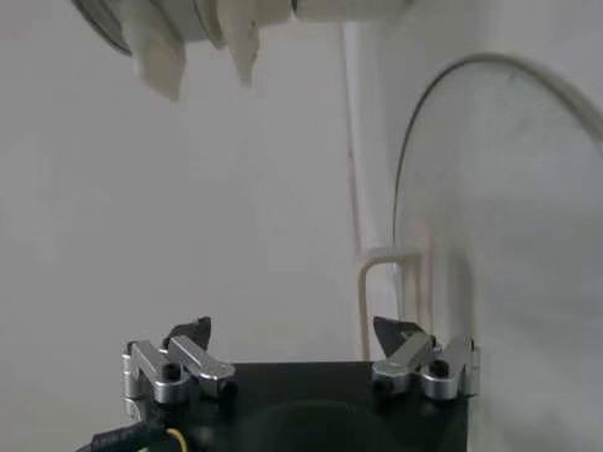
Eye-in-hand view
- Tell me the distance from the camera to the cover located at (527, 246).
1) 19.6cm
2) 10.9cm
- 1) 19.6cm
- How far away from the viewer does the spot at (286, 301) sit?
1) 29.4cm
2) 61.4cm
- 2) 61.4cm
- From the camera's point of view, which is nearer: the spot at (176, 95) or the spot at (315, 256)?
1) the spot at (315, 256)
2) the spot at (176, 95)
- 2) the spot at (176, 95)
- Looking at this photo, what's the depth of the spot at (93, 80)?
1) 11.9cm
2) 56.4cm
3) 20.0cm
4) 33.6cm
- 2) 56.4cm
